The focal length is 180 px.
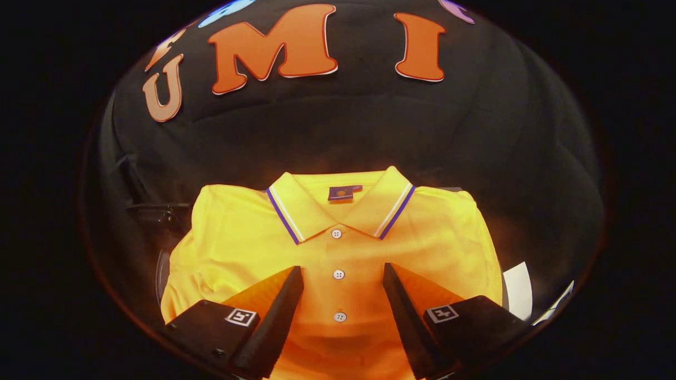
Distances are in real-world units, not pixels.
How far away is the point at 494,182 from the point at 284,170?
42.73 inches

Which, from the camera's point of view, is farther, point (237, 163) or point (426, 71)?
point (237, 163)

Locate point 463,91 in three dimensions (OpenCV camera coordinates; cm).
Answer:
(43.2, -40.4, 40.6)

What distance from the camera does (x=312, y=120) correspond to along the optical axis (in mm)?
507

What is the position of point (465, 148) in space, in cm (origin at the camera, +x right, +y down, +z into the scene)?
(52.9, -20.2, 58.3)

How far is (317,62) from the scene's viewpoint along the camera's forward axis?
14.43 inches

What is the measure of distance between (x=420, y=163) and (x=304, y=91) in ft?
1.669

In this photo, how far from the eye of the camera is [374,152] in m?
0.601

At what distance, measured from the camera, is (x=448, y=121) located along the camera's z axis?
50.5cm

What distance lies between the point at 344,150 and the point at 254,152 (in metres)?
0.318

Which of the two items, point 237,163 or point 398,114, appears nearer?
point 398,114

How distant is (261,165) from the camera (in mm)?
617

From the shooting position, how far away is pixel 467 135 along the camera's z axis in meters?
0.536

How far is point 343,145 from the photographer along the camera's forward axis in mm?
578

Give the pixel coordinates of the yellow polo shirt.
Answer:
[338,253]

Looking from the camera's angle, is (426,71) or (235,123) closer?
(426,71)

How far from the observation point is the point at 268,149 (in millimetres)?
571

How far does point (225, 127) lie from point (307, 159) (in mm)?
332

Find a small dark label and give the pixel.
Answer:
(341,193)
